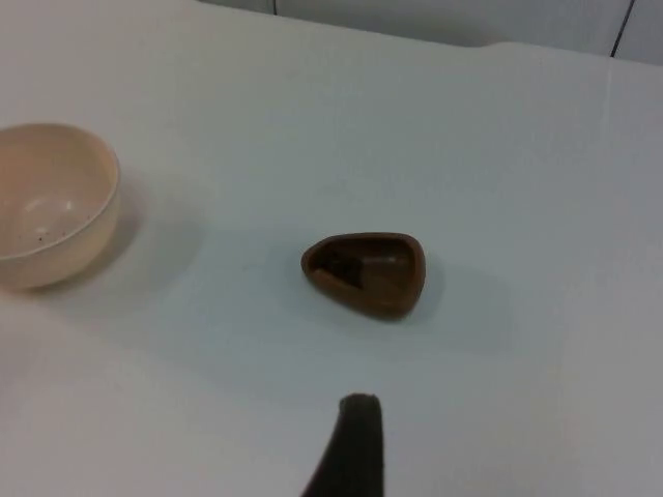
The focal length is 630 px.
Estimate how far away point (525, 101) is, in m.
0.648
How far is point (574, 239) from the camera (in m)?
0.522
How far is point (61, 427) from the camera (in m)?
0.412
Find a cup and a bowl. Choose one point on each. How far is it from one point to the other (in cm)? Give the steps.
Cup: at (368, 271), depth ~ 49.6 cm
Bowl: at (52, 202), depth ~ 53.6 cm
Difference in the image plane ~ 27.0 cm
Depth difference = 53.6 - 49.6 = 4.0 cm
Distance = sqrt(difference in the image plane**2 + depth difference**2) = sqrt(27.0**2 + 4.0**2) = 27.3 cm
